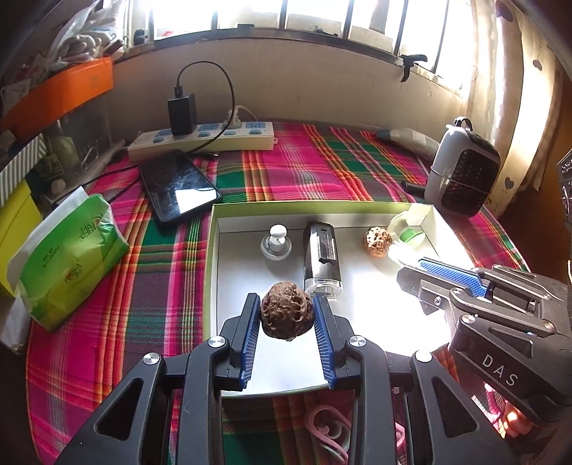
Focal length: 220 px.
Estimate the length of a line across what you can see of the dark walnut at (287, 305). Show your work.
Real span ≈ 3.0 cm
Opposite edges: (287, 281), (287, 341)
Span in pixels = 341 - 281 = 60 px
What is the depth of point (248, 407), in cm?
10.9
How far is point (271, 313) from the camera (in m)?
0.10
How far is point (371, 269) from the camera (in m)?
0.19
